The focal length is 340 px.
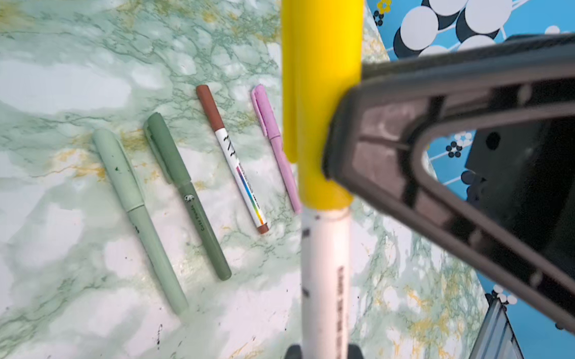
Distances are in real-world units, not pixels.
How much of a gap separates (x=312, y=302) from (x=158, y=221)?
0.229 metres

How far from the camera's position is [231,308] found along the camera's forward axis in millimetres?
291

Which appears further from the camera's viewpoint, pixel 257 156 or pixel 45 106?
pixel 257 156

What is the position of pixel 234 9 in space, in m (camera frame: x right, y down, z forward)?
(-0.058, -0.183, 0.393)

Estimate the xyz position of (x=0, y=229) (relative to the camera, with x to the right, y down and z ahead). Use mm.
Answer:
(-162, 26, 216)

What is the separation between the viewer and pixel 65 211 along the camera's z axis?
0.779 feet

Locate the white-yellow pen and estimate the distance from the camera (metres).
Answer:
[325, 284], 0.066 metres

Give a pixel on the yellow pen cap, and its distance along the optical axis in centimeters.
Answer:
(323, 42), 5.1 centimeters

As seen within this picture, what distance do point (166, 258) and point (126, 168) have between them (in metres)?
0.067

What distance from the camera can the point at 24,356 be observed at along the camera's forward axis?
0.207 m

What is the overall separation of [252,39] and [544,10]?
1.612 ft

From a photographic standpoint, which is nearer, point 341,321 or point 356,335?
point 341,321

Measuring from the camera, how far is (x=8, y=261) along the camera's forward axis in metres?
0.214

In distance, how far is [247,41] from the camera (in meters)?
0.393

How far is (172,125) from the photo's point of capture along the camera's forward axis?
11.95 inches

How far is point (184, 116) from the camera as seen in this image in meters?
0.313

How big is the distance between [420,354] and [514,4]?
0.550 meters

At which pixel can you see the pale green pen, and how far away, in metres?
(135, 211), 0.255 metres

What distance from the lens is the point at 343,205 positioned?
6.1cm

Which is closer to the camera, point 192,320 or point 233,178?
point 192,320
